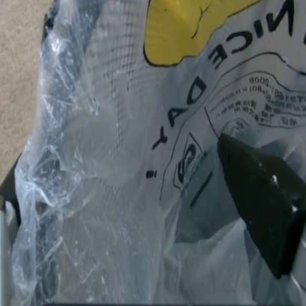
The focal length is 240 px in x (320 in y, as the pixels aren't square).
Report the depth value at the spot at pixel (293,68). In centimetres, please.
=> Around 23.0 cm.
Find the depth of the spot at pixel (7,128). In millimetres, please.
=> I'd say 329 mm.
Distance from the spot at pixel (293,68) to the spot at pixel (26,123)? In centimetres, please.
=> Looks like 32.5 cm.
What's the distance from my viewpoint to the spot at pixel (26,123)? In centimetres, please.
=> Estimated at 33.3 cm.
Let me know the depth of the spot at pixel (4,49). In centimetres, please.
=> Its depth is about 35.6 cm.
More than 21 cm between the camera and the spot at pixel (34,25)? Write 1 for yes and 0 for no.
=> 1
